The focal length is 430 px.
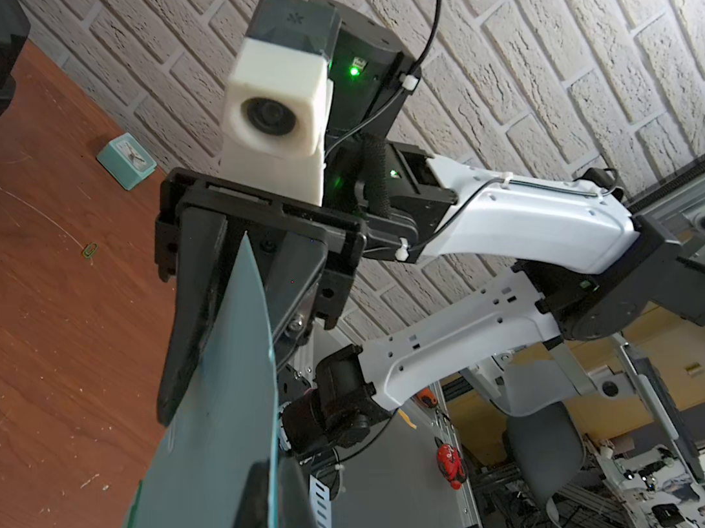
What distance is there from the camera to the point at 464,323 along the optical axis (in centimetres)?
48.6

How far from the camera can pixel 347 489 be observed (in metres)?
0.622

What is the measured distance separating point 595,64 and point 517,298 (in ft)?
1.241

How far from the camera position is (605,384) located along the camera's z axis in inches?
33.92

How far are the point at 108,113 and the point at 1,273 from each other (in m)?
0.376

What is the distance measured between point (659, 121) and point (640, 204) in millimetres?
122

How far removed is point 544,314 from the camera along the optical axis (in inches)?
18.02

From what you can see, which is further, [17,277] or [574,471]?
[574,471]

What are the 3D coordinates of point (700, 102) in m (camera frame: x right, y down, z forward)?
(0.473, -0.215, 0.688)

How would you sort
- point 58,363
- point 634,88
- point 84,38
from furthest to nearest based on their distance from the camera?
point 634,88
point 84,38
point 58,363

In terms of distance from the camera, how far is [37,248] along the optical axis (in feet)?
1.264

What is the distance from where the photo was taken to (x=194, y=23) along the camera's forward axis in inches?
22.57

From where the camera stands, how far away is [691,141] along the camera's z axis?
0.719 meters

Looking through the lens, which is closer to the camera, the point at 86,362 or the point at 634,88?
the point at 86,362

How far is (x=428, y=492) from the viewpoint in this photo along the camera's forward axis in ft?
2.696

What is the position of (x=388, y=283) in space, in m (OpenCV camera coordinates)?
(0.058, 0.032, 0.837)

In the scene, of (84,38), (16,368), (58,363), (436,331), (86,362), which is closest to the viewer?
(16,368)

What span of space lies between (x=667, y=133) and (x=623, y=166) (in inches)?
2.53

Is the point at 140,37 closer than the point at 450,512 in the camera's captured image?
Yes

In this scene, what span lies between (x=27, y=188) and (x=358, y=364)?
0.409 metres

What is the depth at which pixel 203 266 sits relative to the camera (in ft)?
0.551

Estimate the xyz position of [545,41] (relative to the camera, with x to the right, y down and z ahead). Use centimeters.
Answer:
(25.4, -28.5, 62.4)

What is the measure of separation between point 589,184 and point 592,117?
31.5cm
